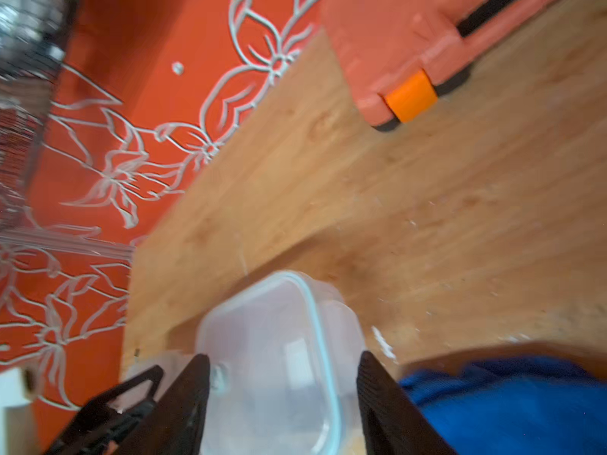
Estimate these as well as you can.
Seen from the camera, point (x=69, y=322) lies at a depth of sixty-four centimetres.
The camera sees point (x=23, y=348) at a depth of fifty-six centimetres.
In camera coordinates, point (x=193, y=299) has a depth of forty-eight centimetres.
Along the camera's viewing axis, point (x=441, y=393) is nineteen centimetres out.
